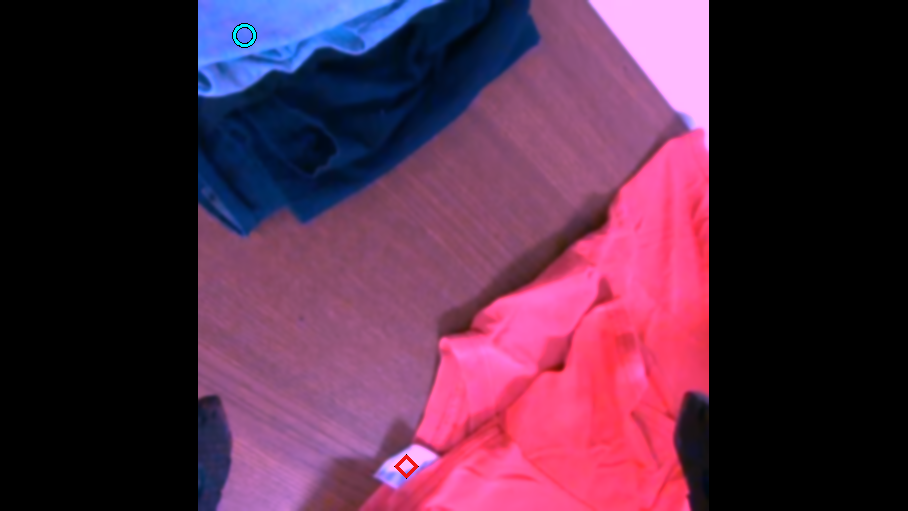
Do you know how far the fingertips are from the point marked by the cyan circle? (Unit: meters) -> 0.220
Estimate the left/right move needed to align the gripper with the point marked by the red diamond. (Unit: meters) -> left: 0.034
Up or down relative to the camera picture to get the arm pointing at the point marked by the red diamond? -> down
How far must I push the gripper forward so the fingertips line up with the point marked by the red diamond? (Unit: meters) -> 0.150
